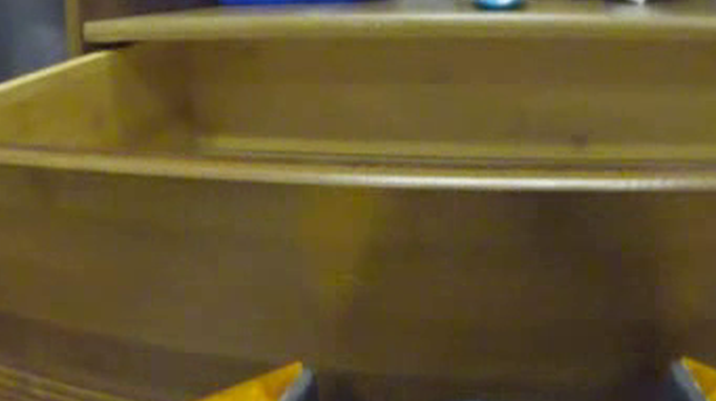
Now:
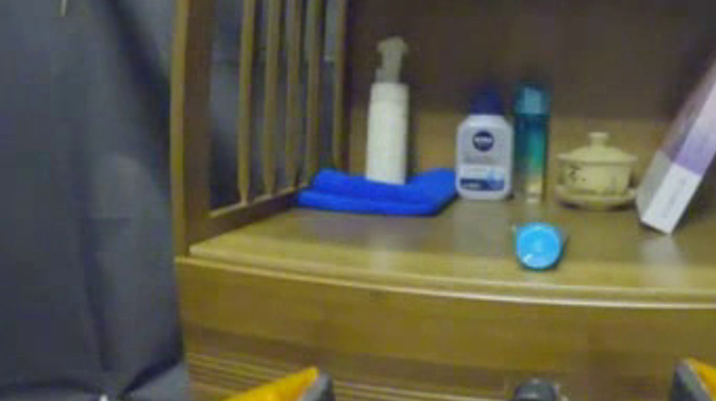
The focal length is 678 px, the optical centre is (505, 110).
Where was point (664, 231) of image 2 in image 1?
[634, 0]
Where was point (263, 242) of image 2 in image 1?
[176, 19]
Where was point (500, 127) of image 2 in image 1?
out of view
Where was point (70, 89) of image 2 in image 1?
out of view
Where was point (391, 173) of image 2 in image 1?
out of view
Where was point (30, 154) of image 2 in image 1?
out of view
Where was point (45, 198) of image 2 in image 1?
out of view
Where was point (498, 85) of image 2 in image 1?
out of view
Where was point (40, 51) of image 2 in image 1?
out of view
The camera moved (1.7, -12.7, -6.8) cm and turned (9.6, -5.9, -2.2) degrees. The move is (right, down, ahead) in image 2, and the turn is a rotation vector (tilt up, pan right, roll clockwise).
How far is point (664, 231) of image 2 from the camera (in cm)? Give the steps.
Same point in image 1: (634, 0)
Lens distortion: too large to triangulate
Estimated depth ≈ 58.0 cm
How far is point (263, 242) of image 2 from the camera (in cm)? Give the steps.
Same point in image 1: (176, 19)
Lens distortion: too large to triangulate
Estimated depth ≈ 51.1 cm
